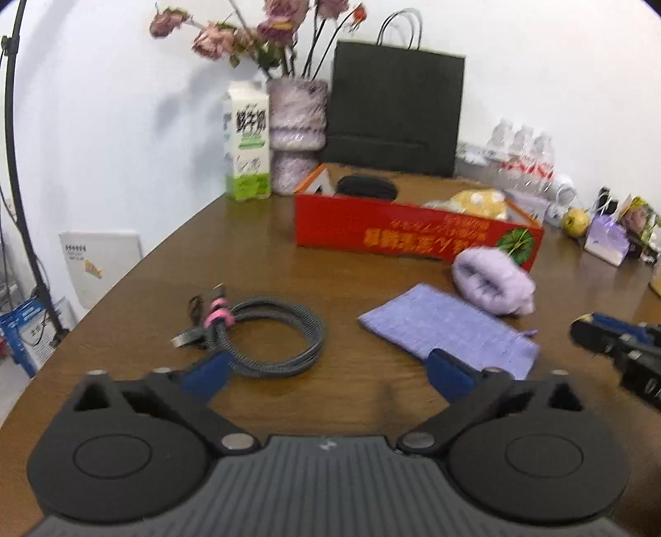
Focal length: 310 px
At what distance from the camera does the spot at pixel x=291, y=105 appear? 50.4 cm
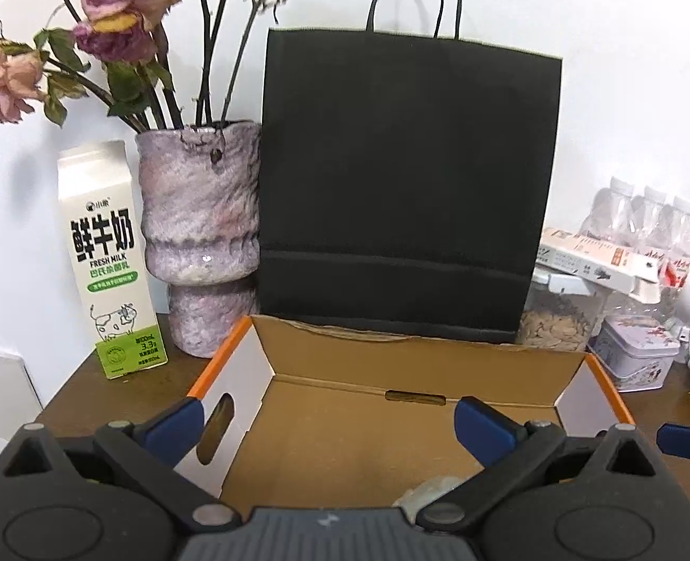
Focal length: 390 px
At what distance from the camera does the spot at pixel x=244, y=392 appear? 31.1 cm
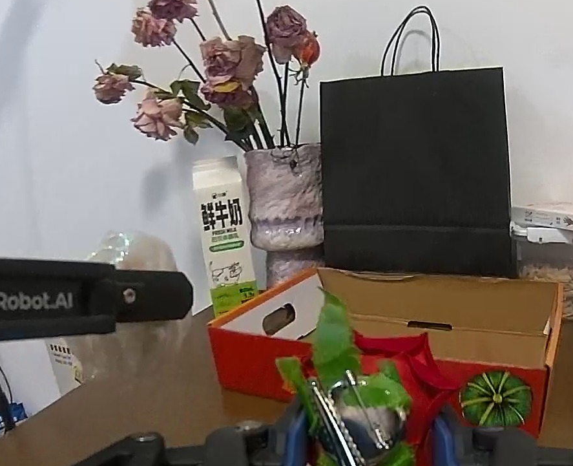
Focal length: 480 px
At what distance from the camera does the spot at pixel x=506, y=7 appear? 58.4 cm
